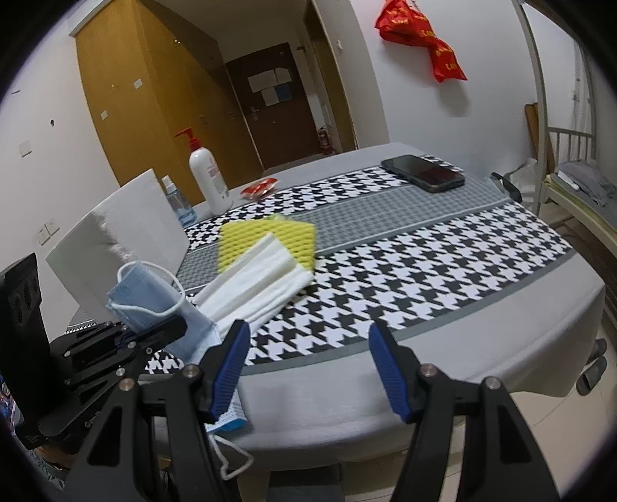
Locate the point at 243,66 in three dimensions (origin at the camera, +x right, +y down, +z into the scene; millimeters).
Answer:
(-1027, -3081, 2642)

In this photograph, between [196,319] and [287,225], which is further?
[287,225]

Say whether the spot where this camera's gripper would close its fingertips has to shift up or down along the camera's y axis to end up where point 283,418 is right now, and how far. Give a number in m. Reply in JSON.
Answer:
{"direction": "down", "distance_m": 0.068}

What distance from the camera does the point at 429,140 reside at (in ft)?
3.92

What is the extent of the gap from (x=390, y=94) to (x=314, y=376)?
142.8cm

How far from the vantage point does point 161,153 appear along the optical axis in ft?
3.98

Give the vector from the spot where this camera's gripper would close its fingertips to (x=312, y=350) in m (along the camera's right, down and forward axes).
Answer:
(0.002, 0.031, 0.043)

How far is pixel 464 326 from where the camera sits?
145 millimetres

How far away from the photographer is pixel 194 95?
1.53 m

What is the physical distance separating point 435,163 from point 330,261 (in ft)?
0.94

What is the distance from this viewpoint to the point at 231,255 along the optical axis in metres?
0.26

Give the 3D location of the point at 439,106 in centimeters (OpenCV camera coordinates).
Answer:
(79.9, -95.6, 105.0)

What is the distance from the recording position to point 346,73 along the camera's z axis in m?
1.37

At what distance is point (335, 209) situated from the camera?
13.15 inches

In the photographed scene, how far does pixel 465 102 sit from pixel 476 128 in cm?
20.2

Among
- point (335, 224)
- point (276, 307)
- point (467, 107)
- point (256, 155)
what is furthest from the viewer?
point (256, 155)

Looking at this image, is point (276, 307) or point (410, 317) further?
point (276, 307)

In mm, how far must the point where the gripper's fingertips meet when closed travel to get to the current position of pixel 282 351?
64

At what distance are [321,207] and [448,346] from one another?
0.27 meters

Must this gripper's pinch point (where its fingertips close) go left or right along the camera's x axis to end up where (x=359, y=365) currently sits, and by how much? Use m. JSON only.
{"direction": "right", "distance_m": 0.034}

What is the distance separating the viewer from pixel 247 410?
0.474 ft

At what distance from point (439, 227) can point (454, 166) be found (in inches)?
8.51

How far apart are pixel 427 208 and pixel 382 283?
0.14 meters

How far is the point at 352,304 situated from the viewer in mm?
196

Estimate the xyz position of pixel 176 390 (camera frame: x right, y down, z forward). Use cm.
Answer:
(-4.5, 4.3, 6.2)

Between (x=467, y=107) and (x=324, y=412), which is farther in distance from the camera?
(x=467, y=107)

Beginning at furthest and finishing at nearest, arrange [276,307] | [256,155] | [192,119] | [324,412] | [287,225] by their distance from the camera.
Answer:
1. [256,155]
2. [192,119]
3. [287,225]
4. [276,307]
5. [324,412]
